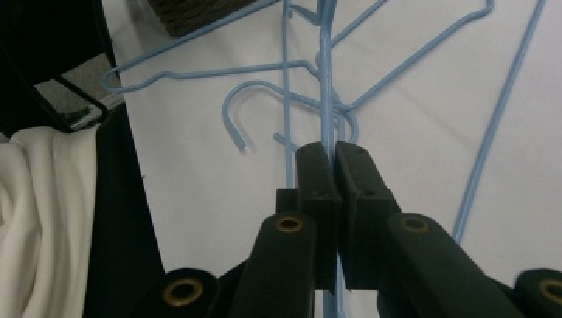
1. How much deeper does the spot at pixel (413, 0) sit in the image than the spot at pixel (325, 276), in inches? No need to be exact. Return JSON.
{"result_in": 8}
2. Please tell me whether the white sleeve at (22, 233) or the spot at pixel (346, 267) is farther from the camera. Return JSON.
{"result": "white sleeve at (22, 233)"}
3. Estimate the camera's range to the spot at pixel (238, 228). Answer in inches. No need to be exact. Return JSON.
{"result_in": 9}
4. Let me know how far beyond the spot at pixel (561, 200) the spot at pixel (145, 256) sits along the viewing direction. Answer in inches. No need to be exact. Return JSON.
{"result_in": 4}
